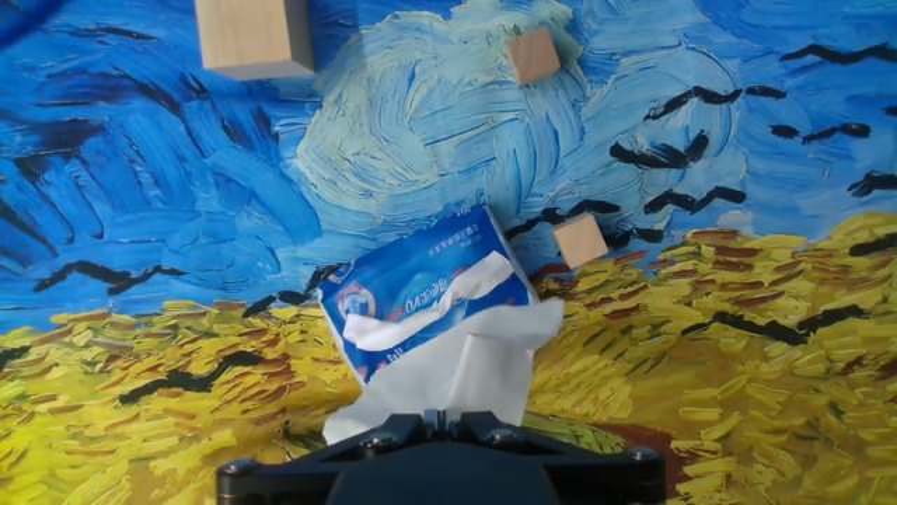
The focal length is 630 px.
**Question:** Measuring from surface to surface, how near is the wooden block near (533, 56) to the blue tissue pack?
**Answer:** ~9 cm

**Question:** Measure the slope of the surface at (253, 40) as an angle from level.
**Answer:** ~1°

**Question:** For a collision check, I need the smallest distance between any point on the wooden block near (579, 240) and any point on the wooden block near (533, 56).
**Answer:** ~10 cm

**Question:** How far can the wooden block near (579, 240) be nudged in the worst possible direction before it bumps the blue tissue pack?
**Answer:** ~3 cm

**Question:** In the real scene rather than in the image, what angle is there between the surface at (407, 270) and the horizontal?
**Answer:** ~28°

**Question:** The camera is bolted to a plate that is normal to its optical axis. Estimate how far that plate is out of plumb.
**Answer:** ~83°

